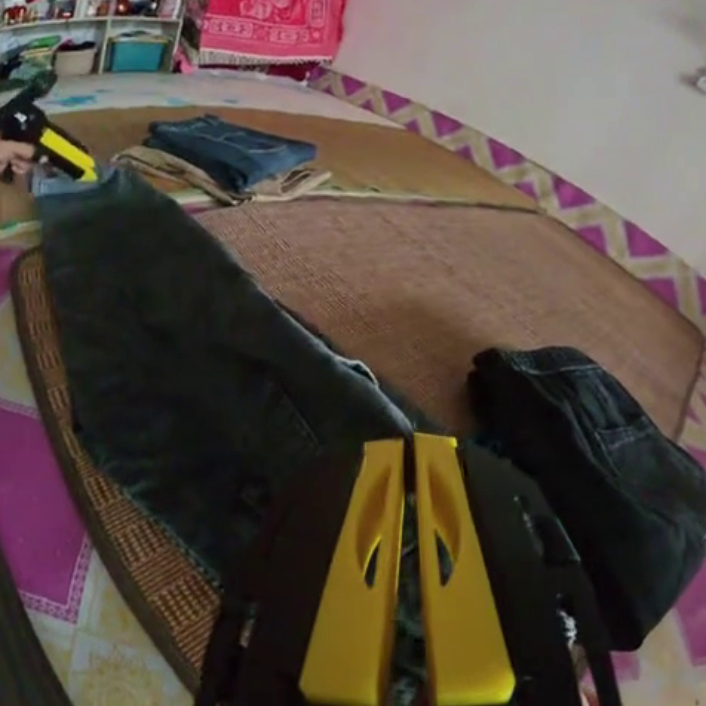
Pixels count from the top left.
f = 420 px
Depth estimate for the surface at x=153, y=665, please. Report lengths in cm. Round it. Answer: Depth: 23 centimetres.
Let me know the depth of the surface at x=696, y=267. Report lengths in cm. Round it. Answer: The surface at x=696, y=267 sits about 135 centimetres away.
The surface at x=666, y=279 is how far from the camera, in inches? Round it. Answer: Depth: 57 inches.
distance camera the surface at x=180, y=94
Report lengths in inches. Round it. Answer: Approximately 63 inches.
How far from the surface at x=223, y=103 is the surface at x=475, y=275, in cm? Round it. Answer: About 135 centimetres, straight-line.
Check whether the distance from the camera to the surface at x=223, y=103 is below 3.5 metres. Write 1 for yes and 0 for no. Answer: 1
